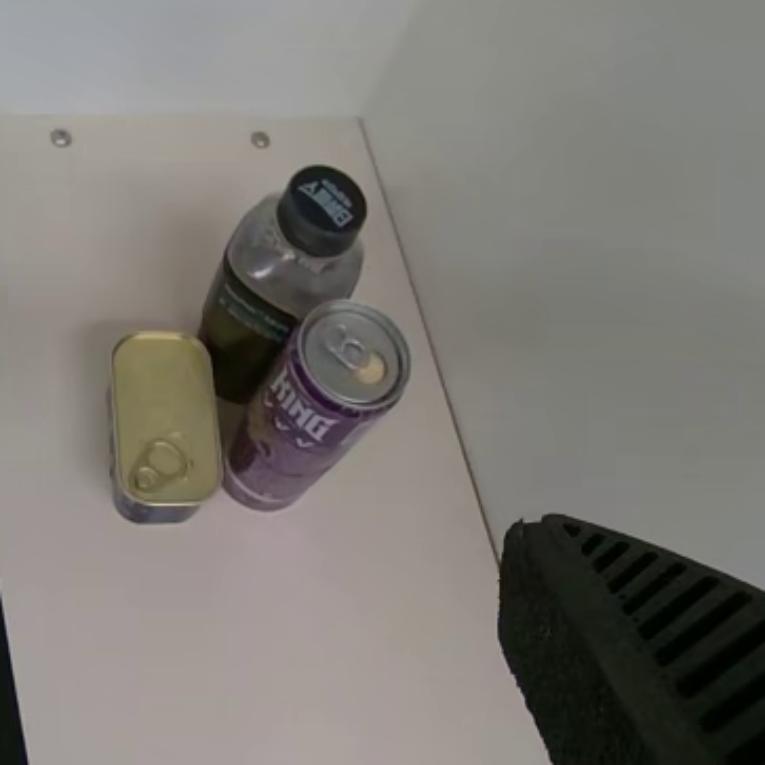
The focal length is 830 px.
Input: How much is the width of the bottle cap in millimeters? Return JSON.
Output: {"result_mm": 37}
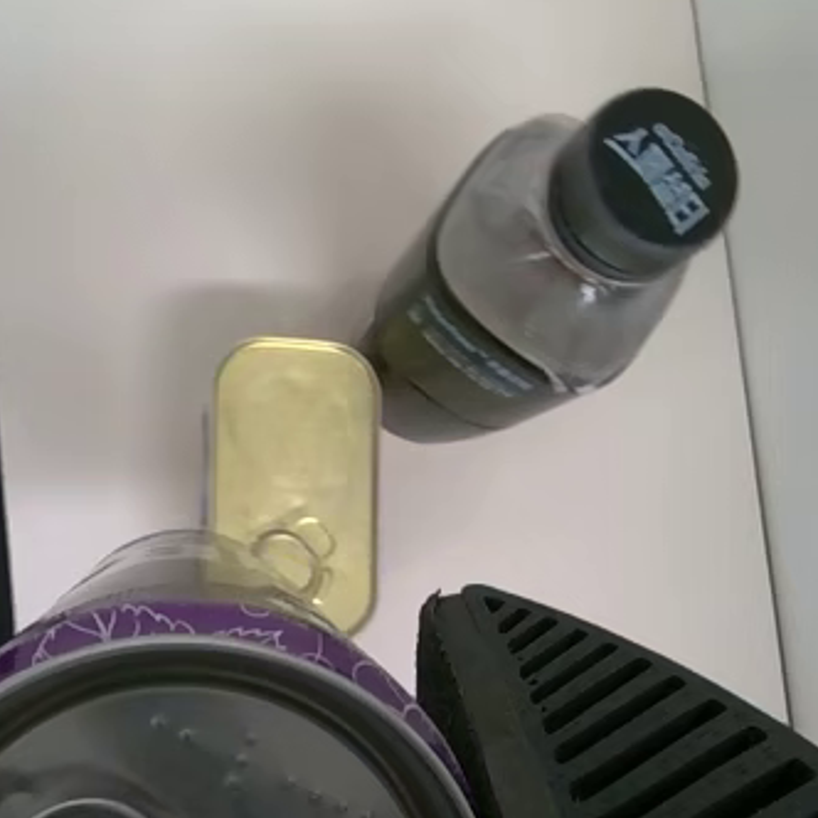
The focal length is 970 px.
Input: How much is the width of the black-topped container located at (533,284) in millimeters? Return JSON.
Output: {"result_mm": 63}
